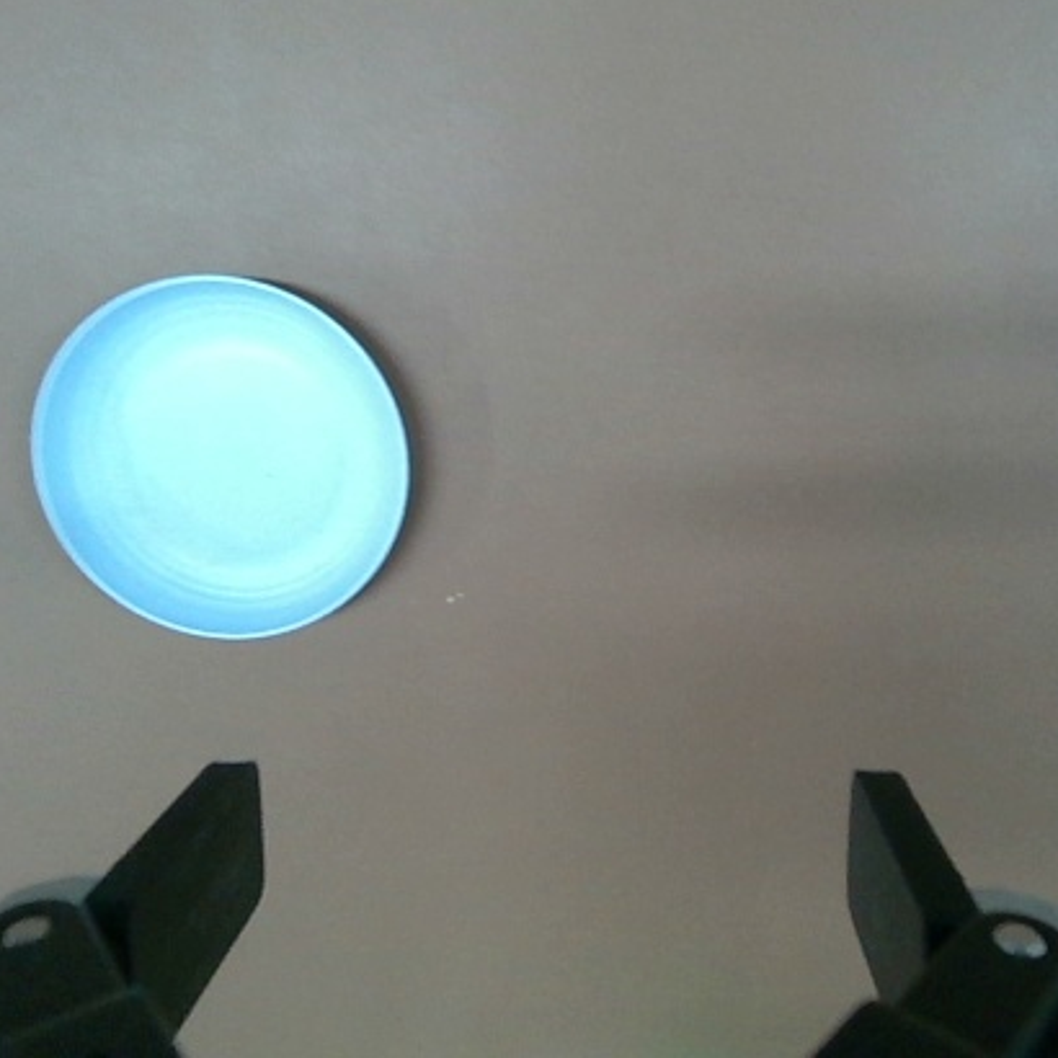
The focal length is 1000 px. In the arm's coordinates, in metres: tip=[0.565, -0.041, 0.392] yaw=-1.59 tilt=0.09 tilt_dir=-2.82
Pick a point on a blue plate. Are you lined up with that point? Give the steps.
Blue plate: at (223, 458)
Spot straight below the gripper: (579, 440)
Offset right in the image ≈ -0.195 m
Offset up in the image ≈ -0.004 m
Image right, in the arm's axes = (cos(yaw), sin(yaw)) = (cos(-1.59), sin(-1.59)) = (-0.019, -1.000)
Image up, in the arm's axes = (-sin(yaw), cos(yaw)) = (1.000, -0.019)
Move = offset right · image right + offset up · image up = -0.195 · (-0.019, -1.000) + (-0.004) · (1.000, -0.019) = (0.000, 0.195) m
New position = tip + move = (0.565, -0.041) + (0.000, 0.195) = (0.565, 0.154) m
Length of the move = √(0.000² + 0.195²) = 0.195 m
Lined up (within 0.02 m)? 0.195 ≥ 0.02, so no
